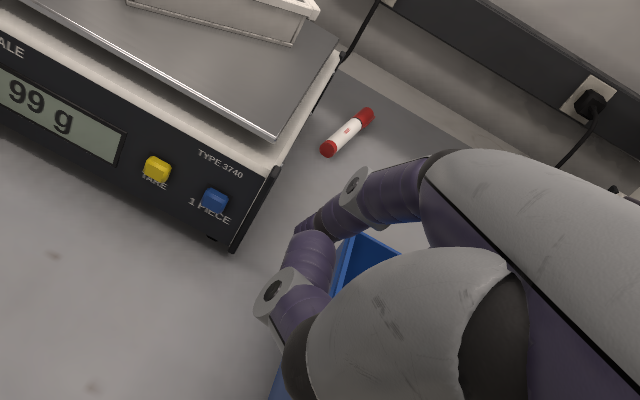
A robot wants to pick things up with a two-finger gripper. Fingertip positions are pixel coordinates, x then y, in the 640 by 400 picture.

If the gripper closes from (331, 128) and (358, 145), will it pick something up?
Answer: Yes

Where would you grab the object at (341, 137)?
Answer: [[335, 124], [360, 143]]

